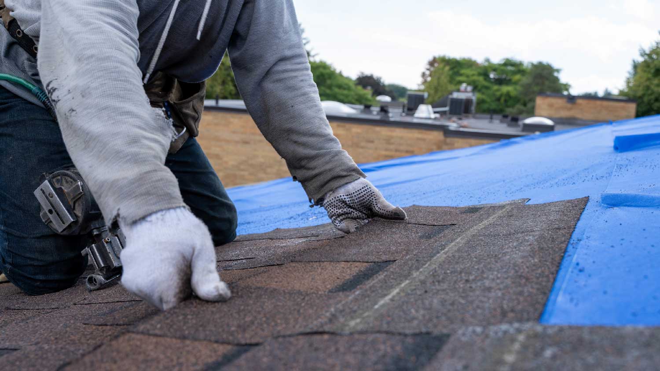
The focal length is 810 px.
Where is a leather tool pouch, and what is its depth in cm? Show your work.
Pixel: (177, 105)
Opposite edges: (162, 72), (193, 136)
Span in pixels = √((193 − 162)² + (136 − 72)²) = 71 px
Real span ≈ 13.9 cm
Distance = focal length × real span / span in pixels = 810 × 13.9 / 71 = 158.6 cm
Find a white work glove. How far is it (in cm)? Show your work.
Pixel: (171, 259)
Opposite edges: (119, 223), (228, 298)
Span in pixels = √((228 − 119)² + (298 − 223)²) = 132 px
Real span ≈ 16.5 cm
Distance = focal length × real span / span in pixels = 810 × 16.5 / 132 = 101.2 cm
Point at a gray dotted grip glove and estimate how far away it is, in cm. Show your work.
Pixel: (358, 205)
Opposite edges: (323, 205), (405, 211)
Span in pixels = √((405 − 323)² + (211 − 205)²) = 82 px
Real span ≈ 13.6 cm
Distance = focal length × real span / span in pixels = 810 × 13.6 / 82 = 134.3 cm
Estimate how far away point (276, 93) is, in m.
1.38
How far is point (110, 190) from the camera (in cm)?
103.9
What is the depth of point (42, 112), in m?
1.44
